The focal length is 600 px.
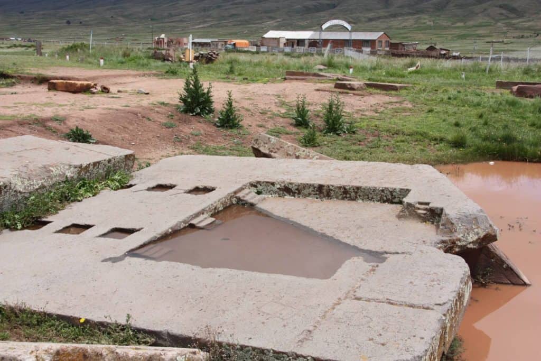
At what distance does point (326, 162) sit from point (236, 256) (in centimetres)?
308

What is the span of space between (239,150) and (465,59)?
92.7ft

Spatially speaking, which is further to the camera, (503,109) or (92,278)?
(503,109)

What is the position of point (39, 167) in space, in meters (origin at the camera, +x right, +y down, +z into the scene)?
(-2.62, -0.14, 6.84)

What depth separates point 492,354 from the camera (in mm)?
4836

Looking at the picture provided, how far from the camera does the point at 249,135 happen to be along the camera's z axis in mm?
12883

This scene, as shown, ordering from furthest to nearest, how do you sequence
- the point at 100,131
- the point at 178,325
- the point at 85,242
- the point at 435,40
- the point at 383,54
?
the point at 435,40 > the point at 383,54 > the point at 100,131 > the point at 85,242 > the point at 178,325

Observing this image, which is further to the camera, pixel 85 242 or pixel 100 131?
pixel 100 131

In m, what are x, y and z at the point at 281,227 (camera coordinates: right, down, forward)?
(0.11, 0.48, 6.20)

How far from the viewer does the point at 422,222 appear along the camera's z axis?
6008 mm

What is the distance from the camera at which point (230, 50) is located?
51281 millimetres

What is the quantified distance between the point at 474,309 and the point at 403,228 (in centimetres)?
98

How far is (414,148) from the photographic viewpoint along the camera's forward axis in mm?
12312

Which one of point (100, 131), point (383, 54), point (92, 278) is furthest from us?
point (383, 54)

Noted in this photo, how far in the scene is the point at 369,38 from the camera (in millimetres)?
61969

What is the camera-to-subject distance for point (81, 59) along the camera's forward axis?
90.4 feet

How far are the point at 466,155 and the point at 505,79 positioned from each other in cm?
1259

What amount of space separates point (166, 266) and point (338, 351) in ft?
6.14

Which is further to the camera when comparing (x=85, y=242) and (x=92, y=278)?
(x=85, y=242)

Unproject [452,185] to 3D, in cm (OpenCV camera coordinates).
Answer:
(205, 5, 679)

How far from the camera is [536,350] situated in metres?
4.81

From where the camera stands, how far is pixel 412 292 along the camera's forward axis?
429 cm

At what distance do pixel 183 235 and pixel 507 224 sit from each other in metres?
4.38
